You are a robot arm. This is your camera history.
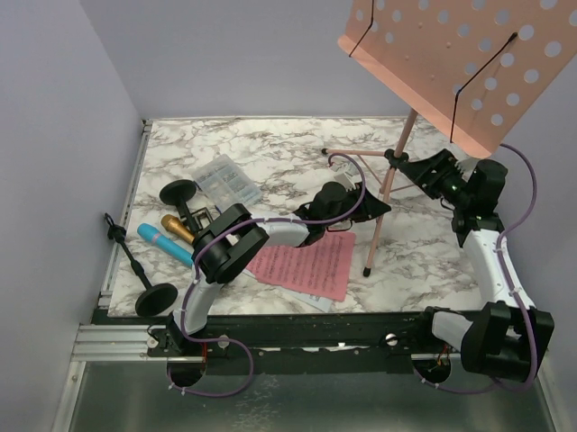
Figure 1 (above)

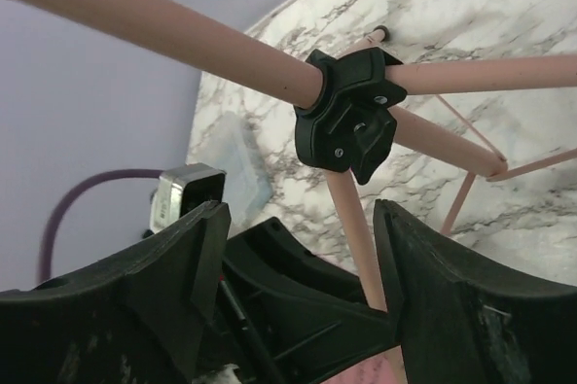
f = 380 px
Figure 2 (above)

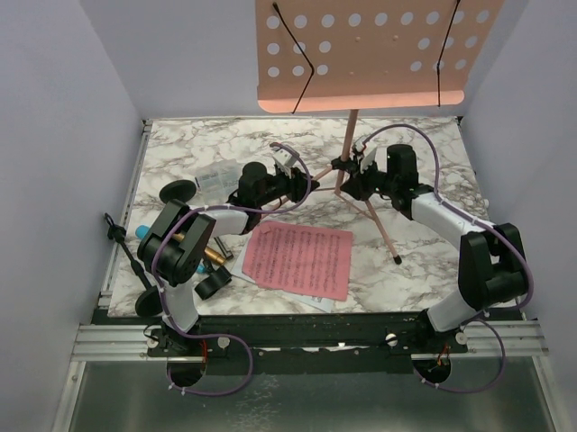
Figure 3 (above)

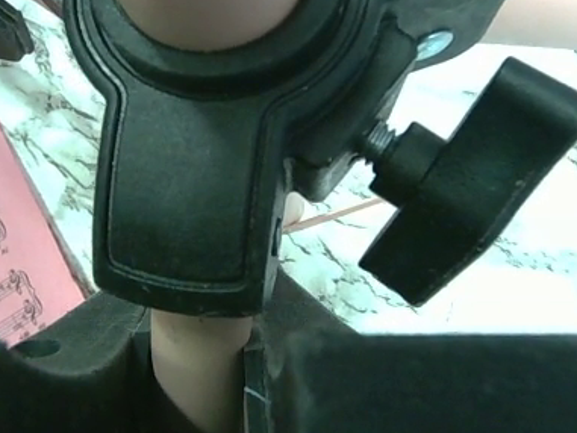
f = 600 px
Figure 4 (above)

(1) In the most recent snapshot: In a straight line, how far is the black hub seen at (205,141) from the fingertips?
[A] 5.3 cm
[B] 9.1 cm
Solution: [B]
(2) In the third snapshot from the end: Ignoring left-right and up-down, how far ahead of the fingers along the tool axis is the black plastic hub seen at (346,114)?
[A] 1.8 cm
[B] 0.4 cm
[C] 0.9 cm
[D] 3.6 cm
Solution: [D]
